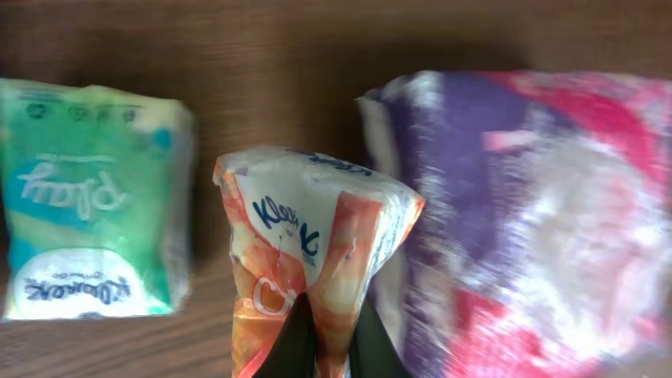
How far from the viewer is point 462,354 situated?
0.397 ft

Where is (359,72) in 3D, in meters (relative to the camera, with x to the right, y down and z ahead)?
(0.010, -0.054, 0.158)

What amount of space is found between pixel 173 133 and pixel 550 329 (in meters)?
0.148

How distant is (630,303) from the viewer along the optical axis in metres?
0.133

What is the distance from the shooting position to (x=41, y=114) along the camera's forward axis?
3.92 inches

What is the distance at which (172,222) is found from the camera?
115 mm

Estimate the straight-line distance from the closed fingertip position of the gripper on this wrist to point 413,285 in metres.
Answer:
0.042

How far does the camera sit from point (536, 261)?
115mm

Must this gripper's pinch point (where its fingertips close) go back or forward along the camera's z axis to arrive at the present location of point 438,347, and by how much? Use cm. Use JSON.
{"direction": "forward", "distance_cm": 2.8}

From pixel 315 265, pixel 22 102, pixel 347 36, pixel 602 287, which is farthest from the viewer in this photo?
pixel 347 36

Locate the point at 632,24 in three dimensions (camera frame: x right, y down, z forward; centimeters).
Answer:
(17.6, -9.8, 20.1)

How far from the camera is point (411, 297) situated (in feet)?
0.417

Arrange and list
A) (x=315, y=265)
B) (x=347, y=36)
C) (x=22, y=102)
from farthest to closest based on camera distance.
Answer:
(x=347, y=36) > (x=22, y=102) > (x=315, y=265)

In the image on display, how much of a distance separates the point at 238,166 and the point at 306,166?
0.067 feet

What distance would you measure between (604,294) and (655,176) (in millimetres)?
53

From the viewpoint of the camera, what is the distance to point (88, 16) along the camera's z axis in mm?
127

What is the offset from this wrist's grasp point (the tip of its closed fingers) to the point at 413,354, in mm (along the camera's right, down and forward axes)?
(30, 29, 33)

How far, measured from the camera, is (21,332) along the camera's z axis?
5.14 inches

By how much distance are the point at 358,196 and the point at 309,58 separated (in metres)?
0.098

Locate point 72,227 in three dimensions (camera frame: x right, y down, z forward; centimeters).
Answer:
(-8.0, 1.1, 10.2)

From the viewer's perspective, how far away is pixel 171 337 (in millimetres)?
146

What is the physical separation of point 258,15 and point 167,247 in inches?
3.96

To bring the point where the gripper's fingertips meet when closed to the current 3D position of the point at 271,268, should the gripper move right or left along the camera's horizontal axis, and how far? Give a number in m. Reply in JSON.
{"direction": "left", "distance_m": 0.018}

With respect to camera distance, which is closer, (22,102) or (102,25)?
(22,102)

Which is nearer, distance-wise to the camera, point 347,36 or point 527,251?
point 527,251

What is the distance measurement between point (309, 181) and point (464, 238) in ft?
0.206

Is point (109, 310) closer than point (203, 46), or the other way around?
point (109, 310)
